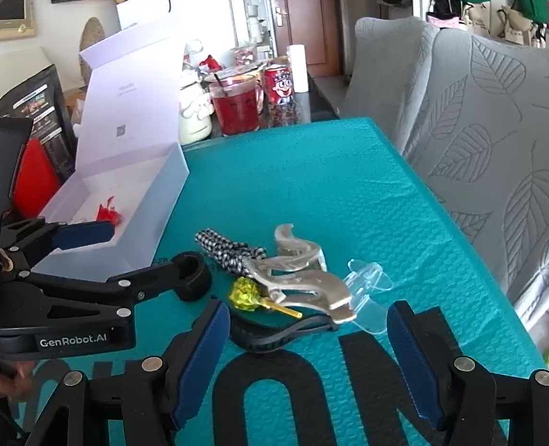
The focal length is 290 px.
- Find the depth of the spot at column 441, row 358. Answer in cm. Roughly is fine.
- 7 centimetres.
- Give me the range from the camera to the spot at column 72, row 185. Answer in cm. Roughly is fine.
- 43 centimetres.
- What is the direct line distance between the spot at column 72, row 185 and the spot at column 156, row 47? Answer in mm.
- 285 millimetres.
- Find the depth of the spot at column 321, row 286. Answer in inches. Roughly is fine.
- 7 inches.
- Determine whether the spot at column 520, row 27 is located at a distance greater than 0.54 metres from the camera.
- Yes.
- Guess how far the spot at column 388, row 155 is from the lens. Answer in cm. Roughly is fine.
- 37 centimetres.
